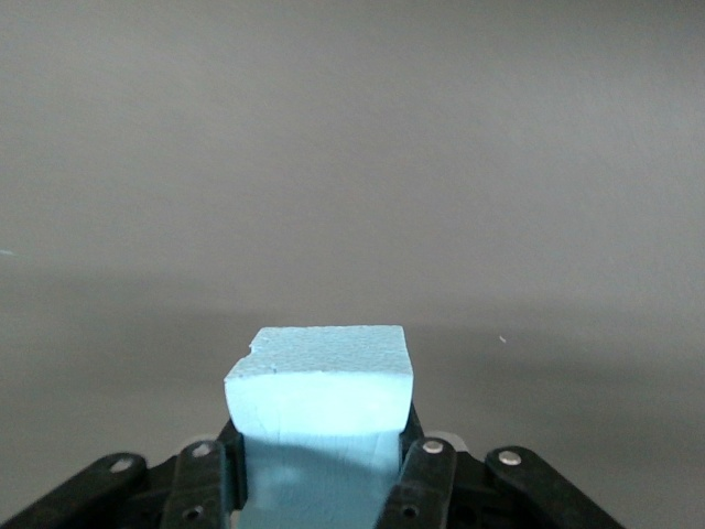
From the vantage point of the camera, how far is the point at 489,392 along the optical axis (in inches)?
14.83

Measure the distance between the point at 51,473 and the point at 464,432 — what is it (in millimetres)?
383

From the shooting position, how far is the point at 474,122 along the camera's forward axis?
33.8 cm

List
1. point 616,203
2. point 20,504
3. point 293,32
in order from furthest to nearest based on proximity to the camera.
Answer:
1. point 20,504
2. point 616,203
3. point 293,32

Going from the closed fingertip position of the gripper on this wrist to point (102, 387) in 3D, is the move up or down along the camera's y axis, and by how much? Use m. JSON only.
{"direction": "down", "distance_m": 0.043}

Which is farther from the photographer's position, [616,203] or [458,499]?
[616,203]

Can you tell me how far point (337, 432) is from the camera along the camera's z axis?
127 millimetres

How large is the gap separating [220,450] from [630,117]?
1.240 ft

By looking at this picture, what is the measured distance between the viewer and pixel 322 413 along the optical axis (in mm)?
126

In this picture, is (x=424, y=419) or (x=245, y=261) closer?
(x=245, y=261)

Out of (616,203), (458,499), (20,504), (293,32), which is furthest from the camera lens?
(20,504)

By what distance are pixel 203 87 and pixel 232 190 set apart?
8.2 cm

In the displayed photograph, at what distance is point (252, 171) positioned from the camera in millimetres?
345

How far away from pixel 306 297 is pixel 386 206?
0.330 ft

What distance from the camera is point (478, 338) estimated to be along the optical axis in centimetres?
36.8

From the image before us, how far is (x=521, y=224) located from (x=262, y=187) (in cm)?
21.5

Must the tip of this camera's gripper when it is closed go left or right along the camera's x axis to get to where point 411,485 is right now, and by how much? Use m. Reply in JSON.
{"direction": "right", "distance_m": 0.023}

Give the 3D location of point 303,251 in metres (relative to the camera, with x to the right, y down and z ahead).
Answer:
(-0.044, -0.015, 0.356)

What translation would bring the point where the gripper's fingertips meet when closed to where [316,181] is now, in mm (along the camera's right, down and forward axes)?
(-21, -134, 182)

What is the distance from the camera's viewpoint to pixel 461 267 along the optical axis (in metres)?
0.358

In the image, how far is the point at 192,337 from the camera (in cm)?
36.9

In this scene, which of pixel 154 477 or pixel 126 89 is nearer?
pixel 154 477

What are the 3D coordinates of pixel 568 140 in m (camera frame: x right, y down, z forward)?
(0.171, -0.103, 0.340)

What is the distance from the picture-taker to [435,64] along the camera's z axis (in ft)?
1.084

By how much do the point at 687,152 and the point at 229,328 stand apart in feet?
1.329

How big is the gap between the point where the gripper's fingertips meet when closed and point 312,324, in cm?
20.5

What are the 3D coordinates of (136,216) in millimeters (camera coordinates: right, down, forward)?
(-182, -44, 352)
